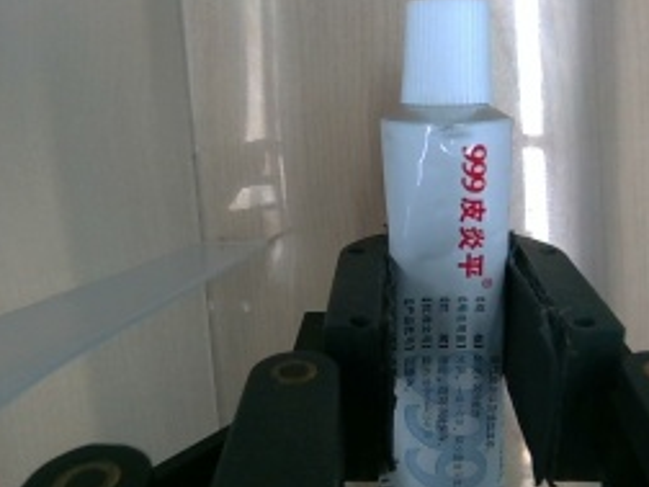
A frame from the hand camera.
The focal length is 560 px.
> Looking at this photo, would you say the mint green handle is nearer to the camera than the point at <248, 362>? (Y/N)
No mint green handle in this image.
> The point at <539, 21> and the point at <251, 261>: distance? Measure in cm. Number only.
8.5
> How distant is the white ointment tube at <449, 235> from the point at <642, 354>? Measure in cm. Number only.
3.2
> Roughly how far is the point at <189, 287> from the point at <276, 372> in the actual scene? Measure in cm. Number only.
7.1
